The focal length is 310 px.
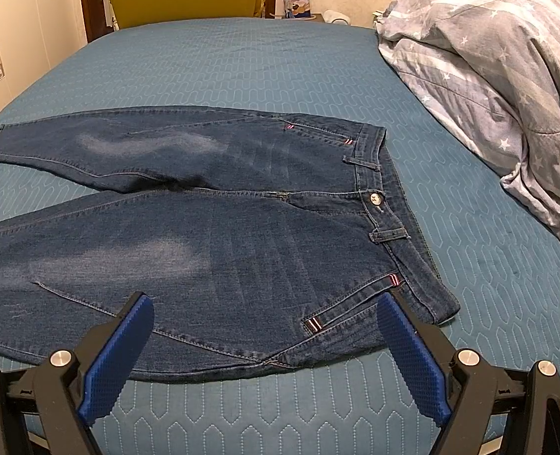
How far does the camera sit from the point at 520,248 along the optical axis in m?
0.408

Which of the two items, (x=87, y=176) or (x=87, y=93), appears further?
(x=87, y=93)

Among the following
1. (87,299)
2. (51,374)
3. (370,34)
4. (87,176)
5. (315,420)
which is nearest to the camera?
(51,374)

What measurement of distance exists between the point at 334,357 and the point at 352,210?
20.4 cm

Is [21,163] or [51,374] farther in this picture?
[21,163]

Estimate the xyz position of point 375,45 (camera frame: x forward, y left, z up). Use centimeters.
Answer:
(112.9, -42.9, 79.0)

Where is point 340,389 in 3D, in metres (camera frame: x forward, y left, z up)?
(0.274, -0.062, -0.163)

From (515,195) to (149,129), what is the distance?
0.747 m

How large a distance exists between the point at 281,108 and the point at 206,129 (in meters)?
0.187

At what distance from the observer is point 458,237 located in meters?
0.415

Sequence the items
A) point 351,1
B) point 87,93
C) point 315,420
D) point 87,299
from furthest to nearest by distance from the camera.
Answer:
point 351,1 > point 87,93 > point 87,299 > point 315,420

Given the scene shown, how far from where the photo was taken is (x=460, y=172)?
0.531m

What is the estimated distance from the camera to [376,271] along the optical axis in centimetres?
34.8

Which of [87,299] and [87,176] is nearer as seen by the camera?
[87,299]

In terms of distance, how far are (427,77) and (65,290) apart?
0.922 meters

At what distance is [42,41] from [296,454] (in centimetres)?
263.8

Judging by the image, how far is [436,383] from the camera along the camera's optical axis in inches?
2.75

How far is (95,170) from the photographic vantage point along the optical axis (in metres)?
0.448

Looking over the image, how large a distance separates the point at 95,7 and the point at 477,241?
10.001 feet

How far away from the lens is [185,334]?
29.2 centimetres

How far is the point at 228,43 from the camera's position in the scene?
98.2 centimetres

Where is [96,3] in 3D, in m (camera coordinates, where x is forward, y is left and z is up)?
(1.787, 1.591, 1.953)

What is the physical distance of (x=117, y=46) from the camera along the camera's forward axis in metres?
1.034
